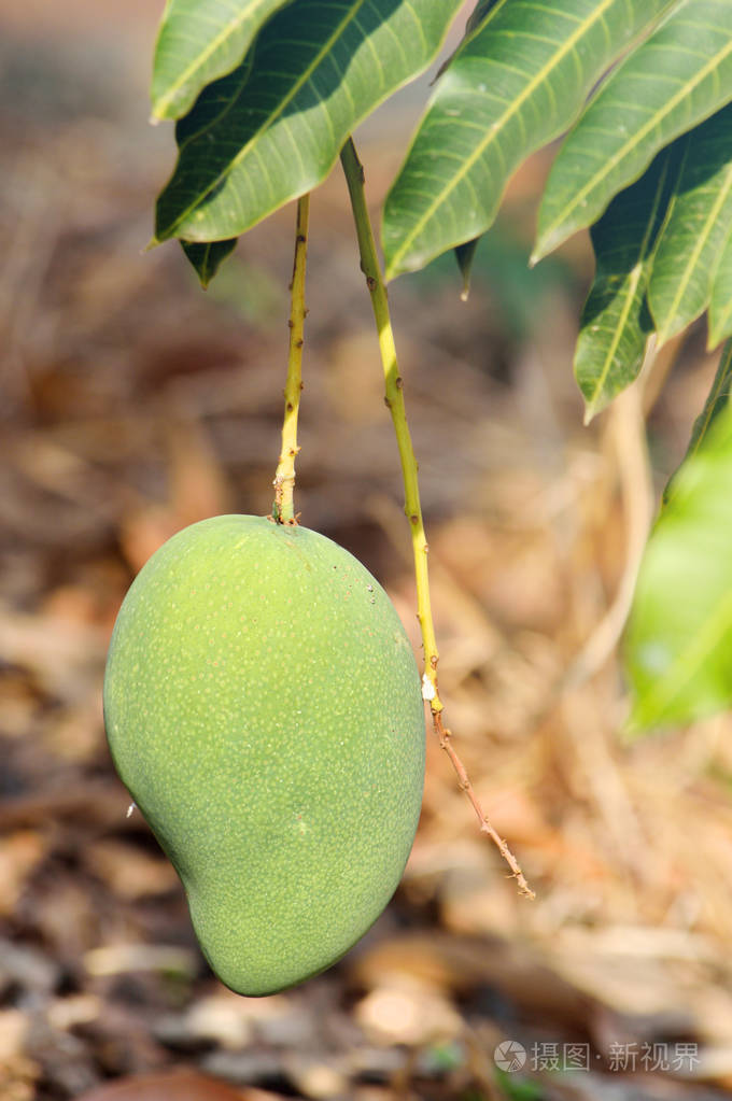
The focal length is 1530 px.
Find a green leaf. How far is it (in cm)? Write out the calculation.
Pixel: (621, 285)
Edges: (588, 422), (663, 151)
Size in pixels = sqrt((663 - 588)**2 + (422 - 151)**2) = 281 px
True size ~ 7.0 cm
Depth = focal length * true size / size in pixels = 1530 * 7.0 / 281 = 38.1 cm
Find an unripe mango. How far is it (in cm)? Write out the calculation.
Pixel: (270, 739)
Edges: (234, 519), (303, 977)
Size in pixels = sqrt((303 - 234)**2 + (977 - 519)**2) = 463 px
True size ~ 10.9 cm
Depth = focal length * true size / size in pixels = 1530 * 10.9 / 463 = 36.0 cm
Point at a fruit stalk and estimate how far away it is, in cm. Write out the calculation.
Pixel: (411, 484)
Edges: (346, 143), (522, 892)
Size in pixels = sqrt((522 - 346)**2 + (892 - 143)**2) = 769 px
True size ~ 18.2 cm
Depth = focal length * true size / size in pixels = 1530 * 18.2 / 769 = 36.2 cm
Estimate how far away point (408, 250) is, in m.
0.34
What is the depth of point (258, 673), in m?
0.35
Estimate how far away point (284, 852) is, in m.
0.36
